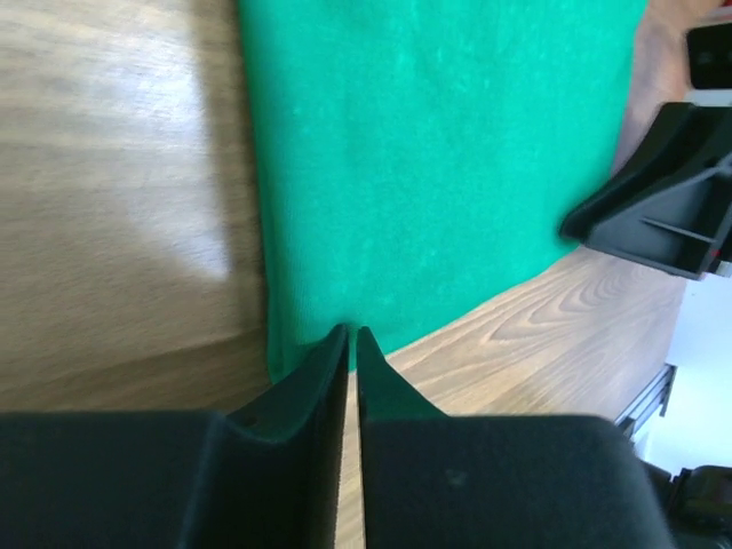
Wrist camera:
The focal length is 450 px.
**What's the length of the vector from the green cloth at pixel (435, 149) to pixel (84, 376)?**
4.9 inches

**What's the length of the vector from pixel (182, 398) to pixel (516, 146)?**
6.4 inches

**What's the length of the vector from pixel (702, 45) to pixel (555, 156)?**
6.1 inches

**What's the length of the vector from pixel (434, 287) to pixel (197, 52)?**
4.5 inches

